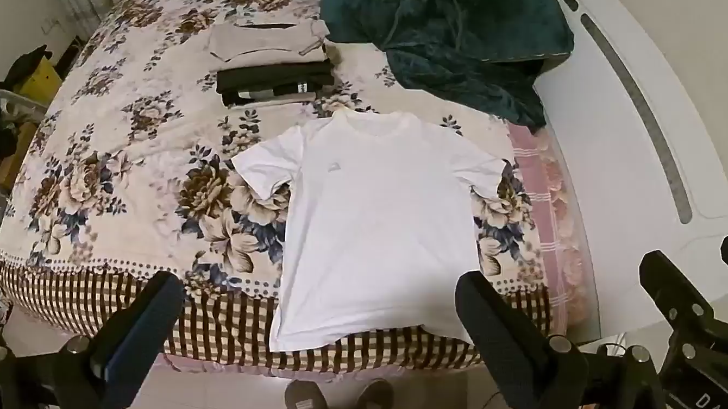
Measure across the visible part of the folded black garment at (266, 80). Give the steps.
Actual size: about 30.4 cm
Opposite edges: (216, 84), (331, 75)
Size in pixels = sqrt((331 - 216)^2 + (84 - 75)^2) = 115 px
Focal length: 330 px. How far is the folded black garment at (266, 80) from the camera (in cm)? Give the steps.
Depth = focal length * actual size / size in pixels = 330 * 30.4 / 115 = 87.2 cm
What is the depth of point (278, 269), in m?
0.696
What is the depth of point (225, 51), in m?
0.833
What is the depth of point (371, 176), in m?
0.783
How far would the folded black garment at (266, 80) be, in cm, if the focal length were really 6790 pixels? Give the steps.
Depth = focal length * actual size / size in pixels = 6790 * 30.4 / 115 = 1794.9 cm
